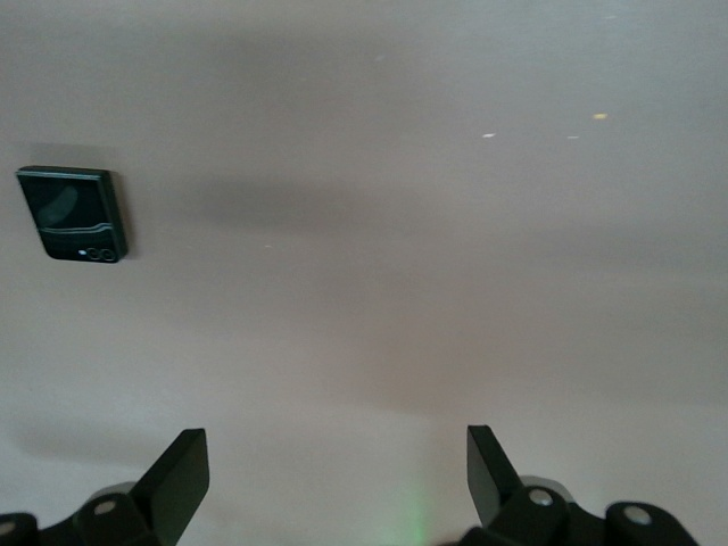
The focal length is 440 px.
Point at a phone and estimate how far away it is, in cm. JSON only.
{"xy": [74, 212], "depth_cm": 37.3}
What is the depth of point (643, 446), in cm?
48.3
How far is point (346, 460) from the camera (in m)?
0.529
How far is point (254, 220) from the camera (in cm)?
38.1
